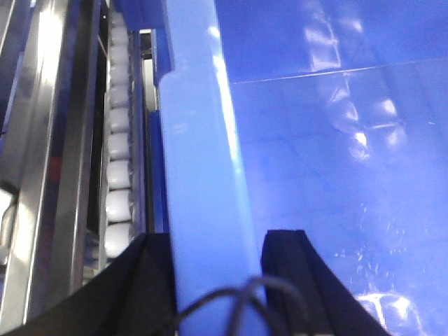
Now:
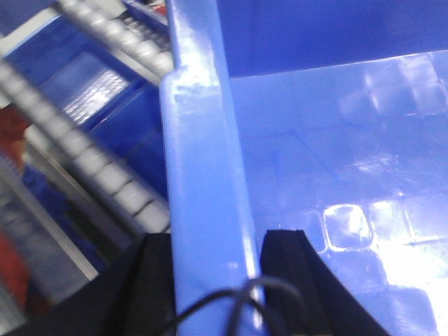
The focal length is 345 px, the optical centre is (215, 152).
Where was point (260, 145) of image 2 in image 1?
[278, 111]
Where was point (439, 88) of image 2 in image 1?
out of view
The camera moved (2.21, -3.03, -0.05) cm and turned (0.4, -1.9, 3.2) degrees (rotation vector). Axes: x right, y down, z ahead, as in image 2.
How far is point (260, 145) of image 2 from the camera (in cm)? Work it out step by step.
Match in image 1: (278, 111)
Lens distortion: small
With the camera's turn undone = (278, 111) rotated by (-0.4, 1.9, -3.2) degrees = (287, 109)
Disparity in y = 109 - 145 = -36 px
Pixels from centre = 109 - 152 = -43 px
Depth = (focal length × move down - pixels from centre × move ahead) / disparity = (345 × (-3.03) - (-43) × (-0.05)) / (-36) = (-1045.35 - 2.15) / (-36) = -1047.5 / (-36) = 29.1 cm
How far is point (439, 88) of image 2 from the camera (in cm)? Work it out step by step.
Match in image 1: out of view, so can't triangulate
Estimated depth ≈ 30.2 cm
